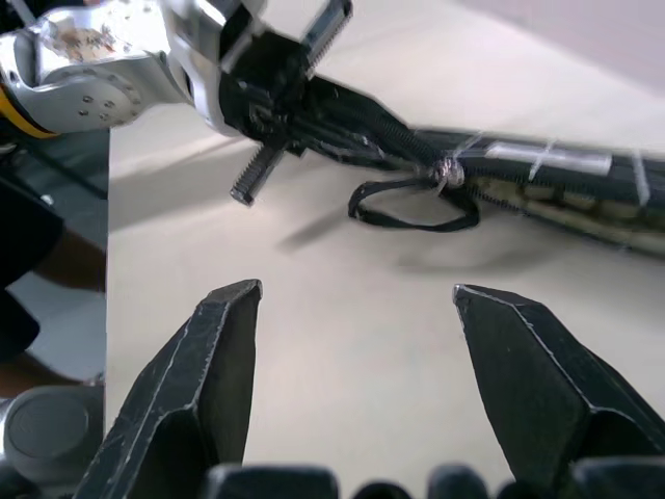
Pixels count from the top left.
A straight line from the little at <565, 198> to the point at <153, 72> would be 241 millimeters long.
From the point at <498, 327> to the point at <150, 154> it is 348 millimeters.
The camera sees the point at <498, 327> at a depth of 82 millimeters.
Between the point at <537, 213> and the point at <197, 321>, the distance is 200 millimeters.
